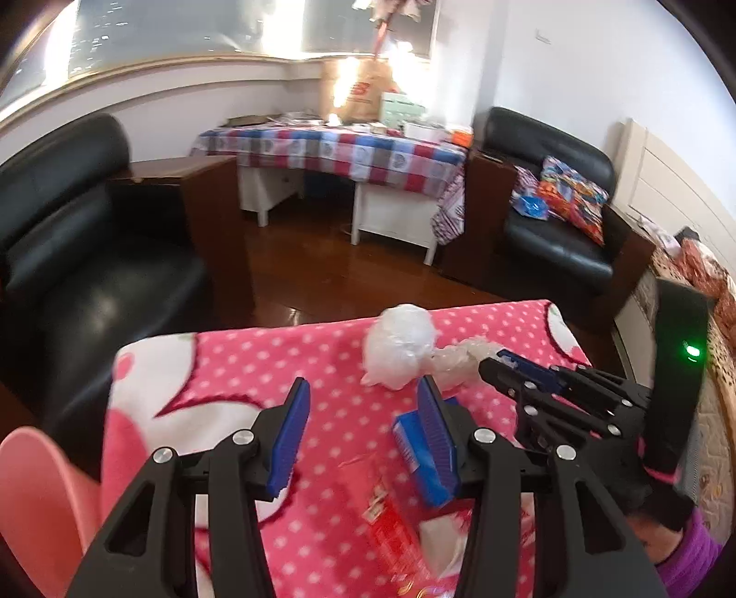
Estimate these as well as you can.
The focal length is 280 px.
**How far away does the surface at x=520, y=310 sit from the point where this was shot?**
about 31.0cm

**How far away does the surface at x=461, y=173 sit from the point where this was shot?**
about 89.9cm

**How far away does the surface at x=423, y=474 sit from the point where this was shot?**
about 16.5cm

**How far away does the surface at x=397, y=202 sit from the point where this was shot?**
about 112.7cm

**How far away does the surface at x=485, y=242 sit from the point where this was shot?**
about 99.2cm

